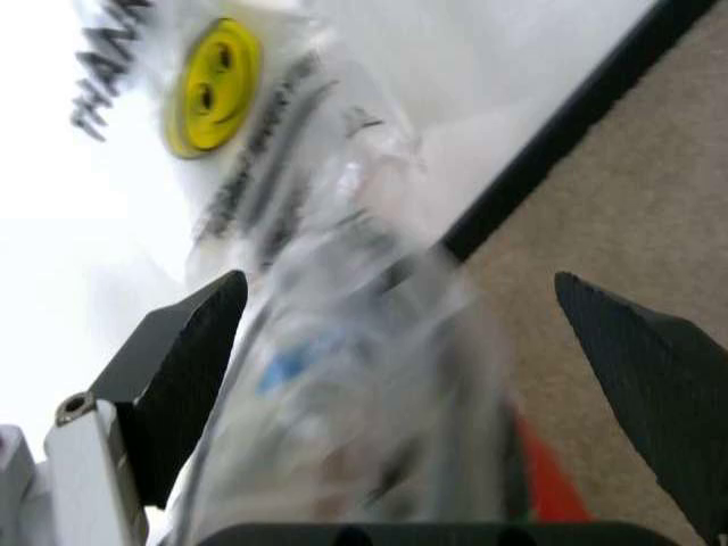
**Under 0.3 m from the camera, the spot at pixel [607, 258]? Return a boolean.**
false

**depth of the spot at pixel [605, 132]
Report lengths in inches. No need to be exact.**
17 in

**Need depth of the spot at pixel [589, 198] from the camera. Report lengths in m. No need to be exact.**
0.42 m

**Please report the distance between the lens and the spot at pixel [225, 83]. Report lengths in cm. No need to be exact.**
35 cm

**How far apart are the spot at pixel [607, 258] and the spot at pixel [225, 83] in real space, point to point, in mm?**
411 mm

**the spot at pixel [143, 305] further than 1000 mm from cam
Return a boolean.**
false

